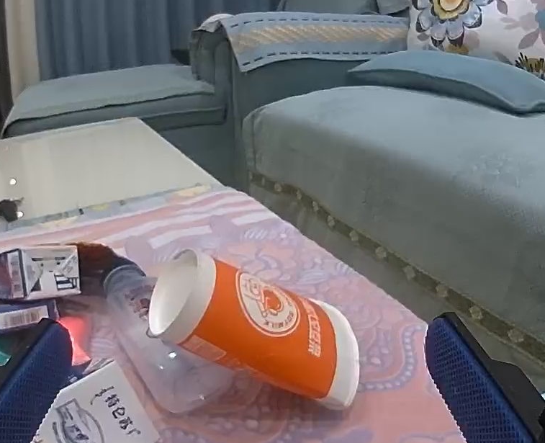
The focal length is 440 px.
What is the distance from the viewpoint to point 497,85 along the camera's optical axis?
36.44 inches

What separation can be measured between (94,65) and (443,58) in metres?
1.795

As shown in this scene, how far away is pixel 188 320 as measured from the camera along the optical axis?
215mm

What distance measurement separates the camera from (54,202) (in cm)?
60.7

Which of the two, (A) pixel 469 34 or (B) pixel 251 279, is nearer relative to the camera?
(B) pixel 251 279

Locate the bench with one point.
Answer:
[78,161]

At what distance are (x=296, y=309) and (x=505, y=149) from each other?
61.1cm

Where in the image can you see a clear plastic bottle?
(171, 370)

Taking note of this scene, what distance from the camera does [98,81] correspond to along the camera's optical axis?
1664 millimetres

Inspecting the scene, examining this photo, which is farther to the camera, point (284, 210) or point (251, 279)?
point (284, 210)

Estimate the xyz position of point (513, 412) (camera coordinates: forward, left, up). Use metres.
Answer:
(0.070, -0.046, -0.037)

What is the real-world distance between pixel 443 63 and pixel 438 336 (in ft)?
3.778

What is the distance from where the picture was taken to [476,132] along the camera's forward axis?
0.787 m

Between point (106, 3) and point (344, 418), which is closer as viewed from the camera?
point (344, 418)

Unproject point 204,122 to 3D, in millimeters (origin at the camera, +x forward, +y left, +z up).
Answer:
(1408, 222, 323)

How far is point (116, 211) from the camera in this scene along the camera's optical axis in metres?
0.574

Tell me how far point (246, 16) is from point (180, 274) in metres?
1.192

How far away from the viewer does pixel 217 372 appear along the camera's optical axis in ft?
0.992

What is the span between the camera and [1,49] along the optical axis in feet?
6.278
